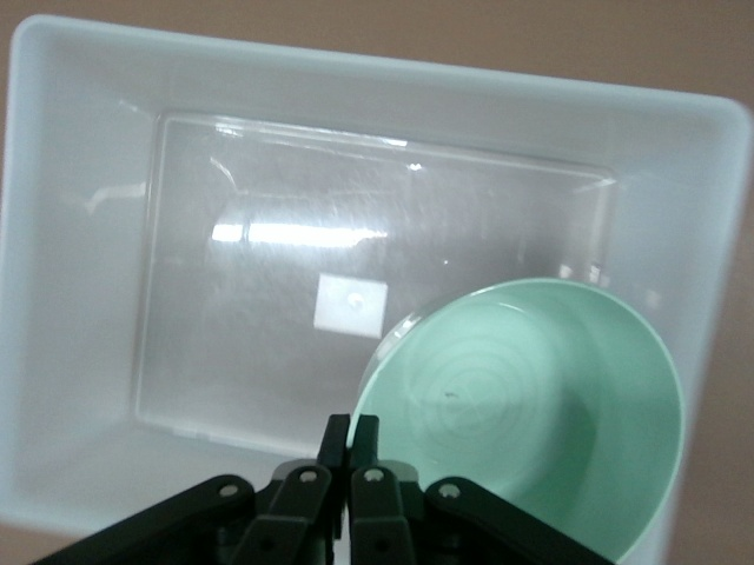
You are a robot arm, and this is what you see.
Tell me the width of the small white label at pixel x=349, y=306 in the real world. (in m) Number only.
0.044
Of the mint-green bowl at pixel x=533, y=389 and the box at pixel x=229, y=211, which is a longer way from the camera?
box
Roughly how far is the box at pixel x=229, y=211 from the mint-green bowl at pixel x=533, y=389 in the actual scene in m? Number only.
0.217
